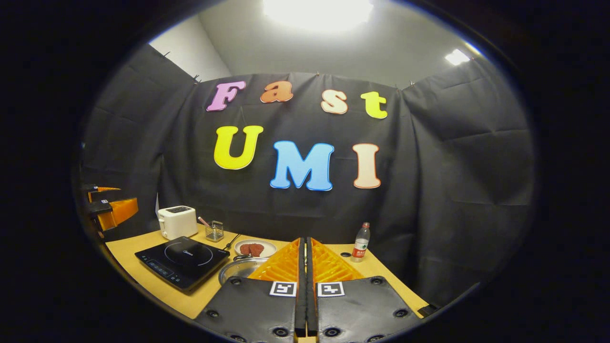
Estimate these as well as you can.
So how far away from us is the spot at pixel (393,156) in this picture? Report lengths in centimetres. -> ~90 centimetres
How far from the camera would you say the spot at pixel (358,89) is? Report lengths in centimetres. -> ~102 centimetres
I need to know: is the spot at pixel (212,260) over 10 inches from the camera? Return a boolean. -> true
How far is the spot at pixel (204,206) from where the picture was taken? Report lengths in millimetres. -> ~840 millimetres
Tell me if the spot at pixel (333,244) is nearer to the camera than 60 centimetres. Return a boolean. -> false
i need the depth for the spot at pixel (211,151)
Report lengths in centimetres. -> ~88 centimetres
